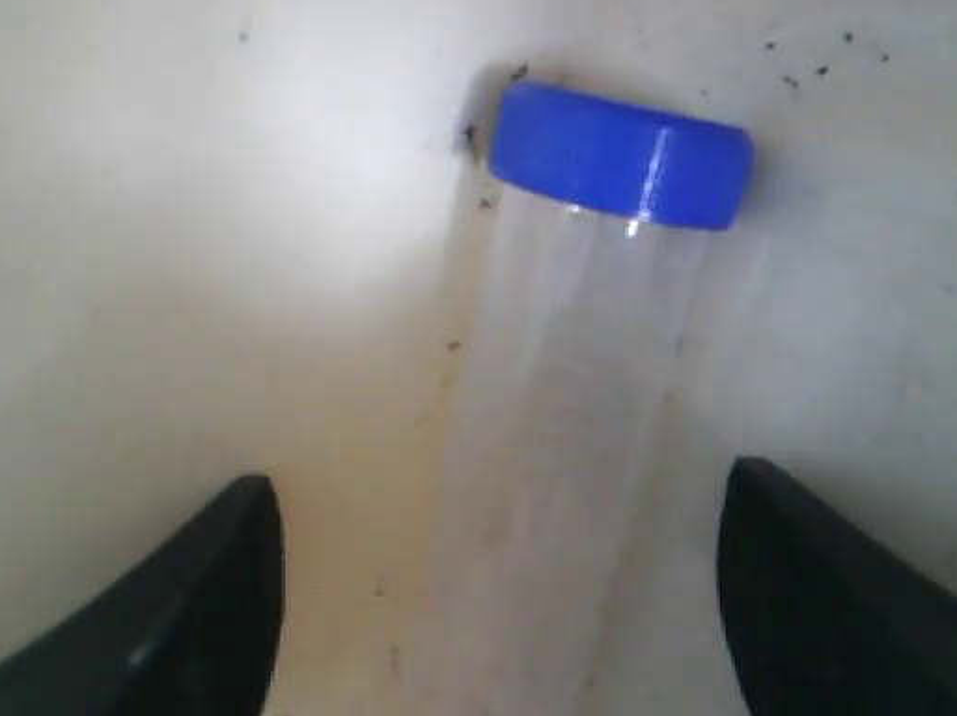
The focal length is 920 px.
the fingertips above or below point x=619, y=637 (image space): Above
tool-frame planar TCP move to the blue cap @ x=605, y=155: Right 1.1 cm, up 5.0 cm
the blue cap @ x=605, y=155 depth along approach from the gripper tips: 0.9 cm
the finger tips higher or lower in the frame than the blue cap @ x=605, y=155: Lower
